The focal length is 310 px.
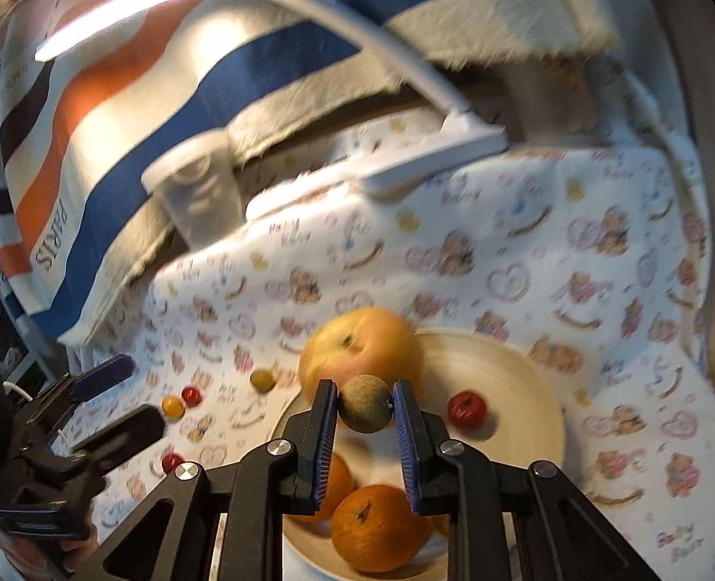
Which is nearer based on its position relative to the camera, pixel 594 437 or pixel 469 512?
pixel 469 512

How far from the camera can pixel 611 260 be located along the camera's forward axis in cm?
17.6

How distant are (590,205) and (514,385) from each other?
146 mm

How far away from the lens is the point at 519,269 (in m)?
0.22

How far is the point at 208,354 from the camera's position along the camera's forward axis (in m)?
0.35

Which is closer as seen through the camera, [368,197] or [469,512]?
[469,512]

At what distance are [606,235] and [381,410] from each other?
0.686ft

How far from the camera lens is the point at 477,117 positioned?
0.21 metres

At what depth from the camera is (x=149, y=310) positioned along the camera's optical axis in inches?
13.45

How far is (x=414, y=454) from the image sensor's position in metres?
0.08

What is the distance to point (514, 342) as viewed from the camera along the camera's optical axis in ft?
0.77

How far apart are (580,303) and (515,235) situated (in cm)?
7.5

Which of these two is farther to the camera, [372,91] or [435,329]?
[372,91]

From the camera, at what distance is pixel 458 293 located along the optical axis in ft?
0.80

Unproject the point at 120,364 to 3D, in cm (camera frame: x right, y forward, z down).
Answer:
(-18.1, 17.9, 5.2)

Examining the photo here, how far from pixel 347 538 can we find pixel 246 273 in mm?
231

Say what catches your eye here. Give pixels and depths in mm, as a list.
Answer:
- small red fruit (467, 408): 174 mm
- cream plate (526, 367): 183 mm
- big yellow apple (360, 352): 173 mm
- small brown fruit (366, 403): 118 mm

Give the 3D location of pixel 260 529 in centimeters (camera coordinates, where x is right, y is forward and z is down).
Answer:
(-2.1, 4.7, 4.9)
